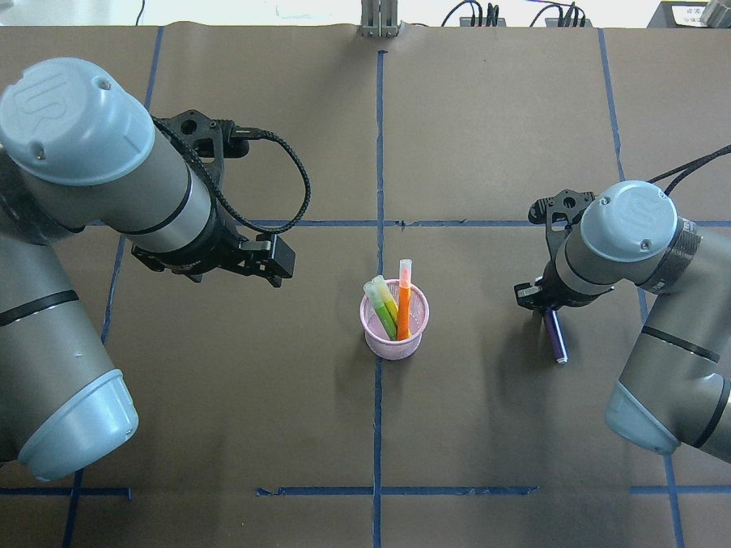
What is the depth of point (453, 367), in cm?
81.8
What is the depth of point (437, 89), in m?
0.99
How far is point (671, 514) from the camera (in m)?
0.75
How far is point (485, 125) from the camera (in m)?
0.97
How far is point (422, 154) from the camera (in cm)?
94.4
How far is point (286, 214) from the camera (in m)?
0.90
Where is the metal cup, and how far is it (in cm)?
(718, 14), 107.5 cm
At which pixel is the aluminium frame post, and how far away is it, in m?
(379, 18), 0.992 m
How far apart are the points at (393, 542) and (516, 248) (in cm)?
46.5
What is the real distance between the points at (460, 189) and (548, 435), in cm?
40.6
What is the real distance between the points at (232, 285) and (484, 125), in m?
0.50
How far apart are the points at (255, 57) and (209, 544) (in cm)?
80.0
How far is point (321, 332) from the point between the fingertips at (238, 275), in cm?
22.5
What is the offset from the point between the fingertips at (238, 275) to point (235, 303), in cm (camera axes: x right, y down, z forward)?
-6.3, 3.7, 21.7
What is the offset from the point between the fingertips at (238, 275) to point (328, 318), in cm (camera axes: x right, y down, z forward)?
7.7, 5.8, 20.9
